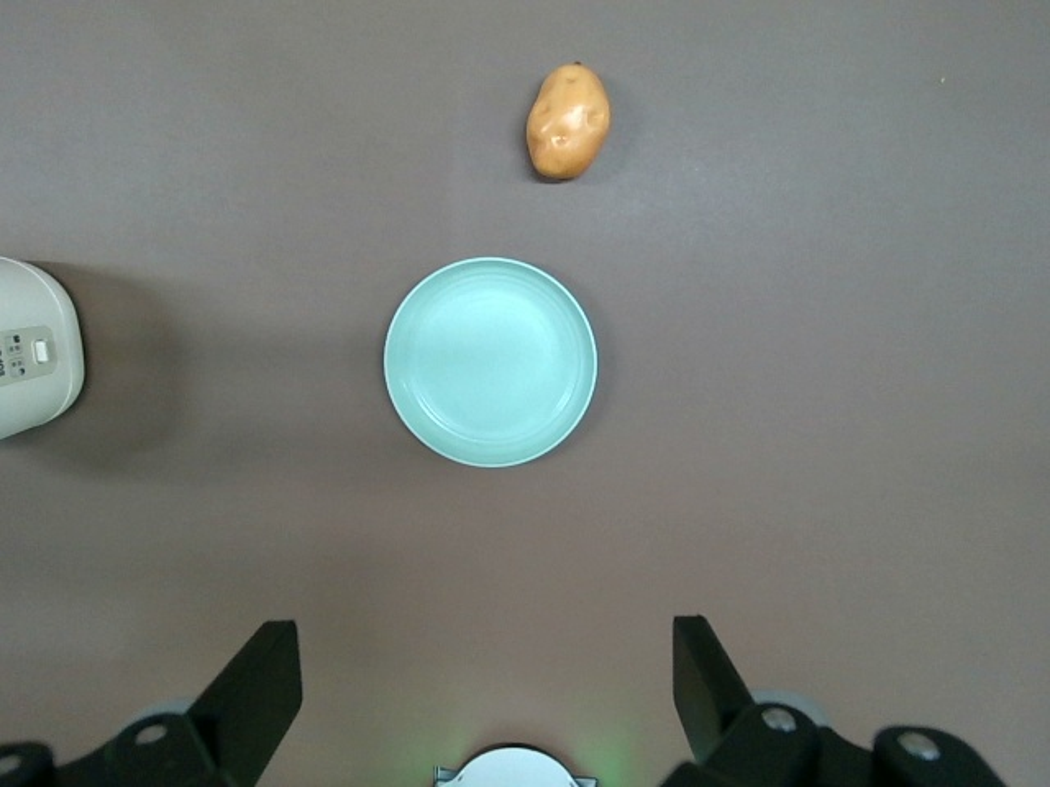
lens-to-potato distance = 51 centimeters
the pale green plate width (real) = 20 centimeters
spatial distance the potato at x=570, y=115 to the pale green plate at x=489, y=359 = 22 centimeters
